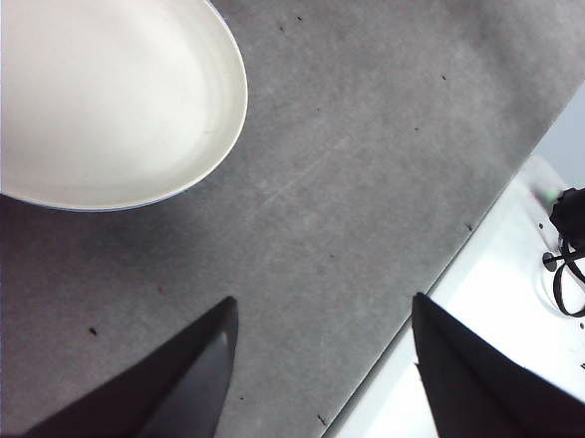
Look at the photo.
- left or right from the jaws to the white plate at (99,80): left
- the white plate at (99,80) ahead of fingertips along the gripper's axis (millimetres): 208
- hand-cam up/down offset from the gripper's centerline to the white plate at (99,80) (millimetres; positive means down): -40
